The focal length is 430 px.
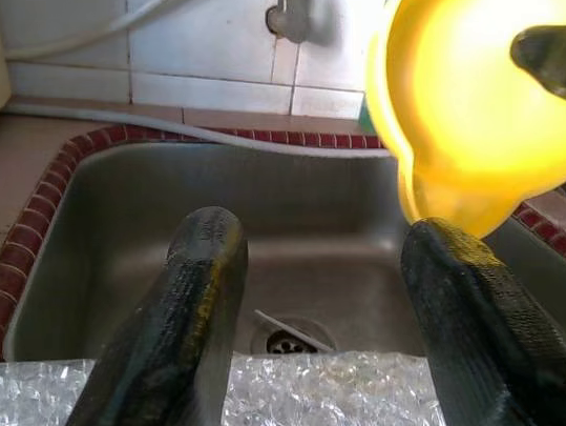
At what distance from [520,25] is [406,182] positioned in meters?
0.102

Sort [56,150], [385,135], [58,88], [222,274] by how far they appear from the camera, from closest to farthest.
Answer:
[222,274] < [385,135] < [56,150] < [58,88]

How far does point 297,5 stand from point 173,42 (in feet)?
0.482

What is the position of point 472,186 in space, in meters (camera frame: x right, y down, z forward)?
(0.097, -0.013, 0.213)

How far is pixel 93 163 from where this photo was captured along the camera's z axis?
0.392m

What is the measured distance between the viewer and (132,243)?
458 mm

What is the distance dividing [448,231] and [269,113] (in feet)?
1.563

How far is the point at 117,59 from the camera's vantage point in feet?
1.553

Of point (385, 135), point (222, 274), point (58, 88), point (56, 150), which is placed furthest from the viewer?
point (58, 88)

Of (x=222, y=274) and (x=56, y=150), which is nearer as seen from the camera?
(x=222, y=274)

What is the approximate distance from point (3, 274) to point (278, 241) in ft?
1.078

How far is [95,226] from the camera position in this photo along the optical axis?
39.9 centimetres

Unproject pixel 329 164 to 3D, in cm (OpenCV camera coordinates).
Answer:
(5.4, -5.6, 48.9)

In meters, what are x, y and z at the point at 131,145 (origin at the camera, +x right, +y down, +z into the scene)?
(-0.150, -0.067, 0.424)

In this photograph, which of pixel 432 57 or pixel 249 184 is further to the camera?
pixel 249 184

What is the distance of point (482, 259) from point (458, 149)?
161mm

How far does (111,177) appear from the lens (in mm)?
413

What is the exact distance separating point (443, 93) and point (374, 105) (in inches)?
1.80

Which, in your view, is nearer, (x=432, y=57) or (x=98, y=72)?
(x=432, y=57)

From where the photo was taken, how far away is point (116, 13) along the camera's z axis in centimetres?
45.0

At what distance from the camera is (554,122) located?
20.6cm

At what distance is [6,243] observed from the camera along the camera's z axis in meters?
0.257

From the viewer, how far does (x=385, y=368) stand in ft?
0.488
